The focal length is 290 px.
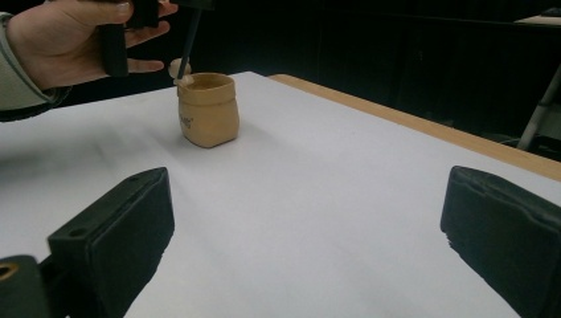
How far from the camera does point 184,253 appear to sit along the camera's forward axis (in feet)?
0.743

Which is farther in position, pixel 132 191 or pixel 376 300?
pixel 376 300

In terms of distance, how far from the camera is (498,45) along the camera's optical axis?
1.537m

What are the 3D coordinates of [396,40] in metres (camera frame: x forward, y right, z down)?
(1.364, 0.554, -0.564)

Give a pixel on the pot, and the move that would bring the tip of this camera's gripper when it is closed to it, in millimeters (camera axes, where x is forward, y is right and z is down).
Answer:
(207, 109), offset (233, -96, -66)

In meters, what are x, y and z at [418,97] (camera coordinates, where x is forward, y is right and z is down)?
(1.669, 0.808, -0.357)

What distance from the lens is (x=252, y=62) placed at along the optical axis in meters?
1.019

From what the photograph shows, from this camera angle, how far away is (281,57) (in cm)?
115.6

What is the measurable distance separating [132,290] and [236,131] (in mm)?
326

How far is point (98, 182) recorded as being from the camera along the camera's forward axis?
1.004 ft

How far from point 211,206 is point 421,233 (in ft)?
0.627

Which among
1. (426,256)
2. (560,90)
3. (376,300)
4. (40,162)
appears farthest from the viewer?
(560,90)

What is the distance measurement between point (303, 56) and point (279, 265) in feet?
4.030

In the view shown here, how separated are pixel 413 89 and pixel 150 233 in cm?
171.8

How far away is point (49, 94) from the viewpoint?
32.0cm

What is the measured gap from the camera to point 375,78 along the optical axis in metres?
1.491

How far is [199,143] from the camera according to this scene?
37.0 centimetres

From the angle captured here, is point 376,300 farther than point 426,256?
No
